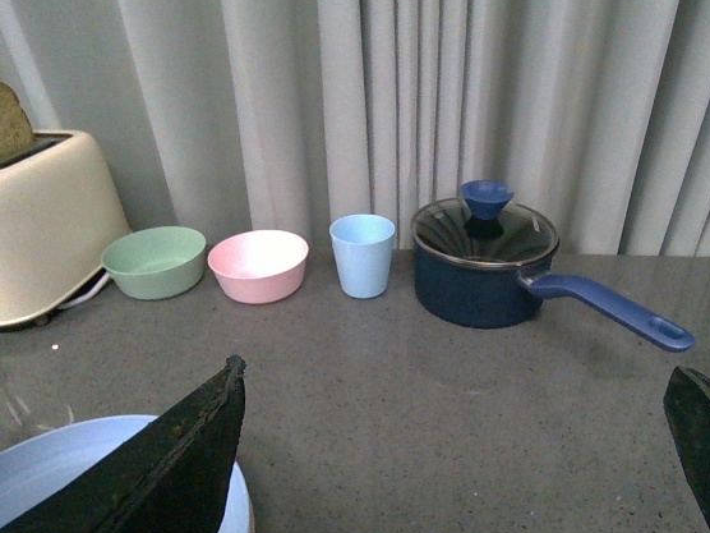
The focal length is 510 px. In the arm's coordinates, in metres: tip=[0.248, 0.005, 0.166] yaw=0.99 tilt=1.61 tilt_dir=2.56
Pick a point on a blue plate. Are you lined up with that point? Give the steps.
Blue plate: at (59, 463)
Spot straight below the gripper: below the picture
Gap right in the picture ≈ -0.276 m
Gap up in the picture ≈ 0.185 m
Picture right, in the arm's axes = (cos(yaw), sin(yaw)) = (cos(0.99), sin(0.99)) = (0.549, 0.836)
Picture up, in the arm's axes = (-sin(yaw), cos(yaw)) = (-0.836, 0.549)
Move = gap right * picture right + gap up * picture up = -0.276 * (0.549, 0.836) + 0.185 * (-0.836, 0.549) = (-0.306, -0.129) m
Target = tip + move = (0.248, 0.005) + (-0.306, -0.129) = (-0.058, -0.124) m
Length of the move = sqrt((-0.306)^2 + (-0.129)^2) = 0.332 m
Lined up (within 0.02 m)? 0.332 >= 0.02, so no
